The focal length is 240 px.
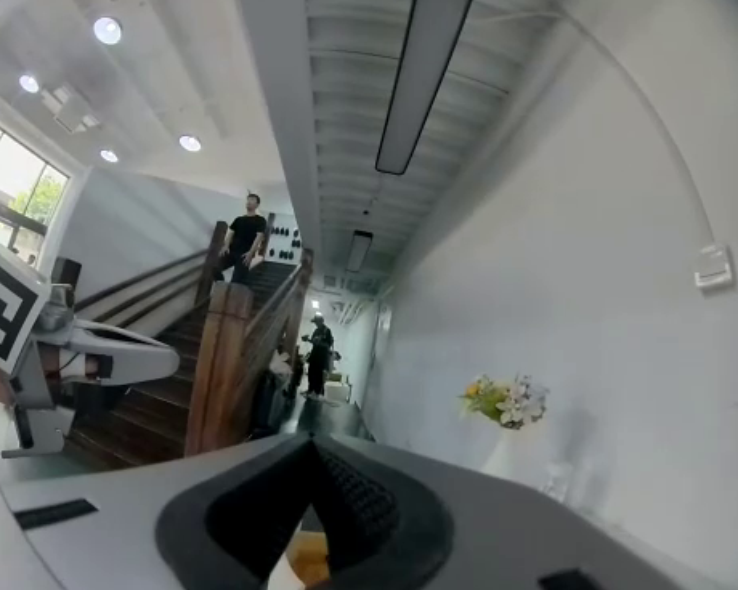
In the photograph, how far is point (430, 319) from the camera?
2019 mm

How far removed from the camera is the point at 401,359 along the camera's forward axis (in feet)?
8.384

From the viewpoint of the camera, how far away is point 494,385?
59.4 centimetres

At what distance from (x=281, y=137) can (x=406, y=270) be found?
2091 mm

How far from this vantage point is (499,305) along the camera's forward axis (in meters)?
1.160

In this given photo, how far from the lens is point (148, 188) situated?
1.637m

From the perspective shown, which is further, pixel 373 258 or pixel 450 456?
pixel 373 258

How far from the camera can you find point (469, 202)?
164.9 centimetres

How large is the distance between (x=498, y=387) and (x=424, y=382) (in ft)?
4.390

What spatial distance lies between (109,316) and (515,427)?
271.2cm

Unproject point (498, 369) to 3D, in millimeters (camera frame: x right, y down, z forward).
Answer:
(607, 331, 1063)

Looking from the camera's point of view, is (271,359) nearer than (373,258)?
Yes

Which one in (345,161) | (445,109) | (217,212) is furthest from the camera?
(217,212)

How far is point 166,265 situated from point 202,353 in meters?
1.987

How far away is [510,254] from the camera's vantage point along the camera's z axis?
1139mm

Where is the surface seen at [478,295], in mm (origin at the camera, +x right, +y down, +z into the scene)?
(628, -1, 1371)

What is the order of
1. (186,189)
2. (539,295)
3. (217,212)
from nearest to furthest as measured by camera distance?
(539,295) → (186,189) → (217,212)

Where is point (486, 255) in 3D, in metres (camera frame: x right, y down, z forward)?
(0.670, -0.225, 1.354)

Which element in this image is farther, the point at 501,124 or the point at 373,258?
the point at 373,258

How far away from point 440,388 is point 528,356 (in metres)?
0.785

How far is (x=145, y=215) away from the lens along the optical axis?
1.664 meters

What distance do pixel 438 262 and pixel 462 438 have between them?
53.94 inches

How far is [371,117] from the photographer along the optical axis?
1.504 metres
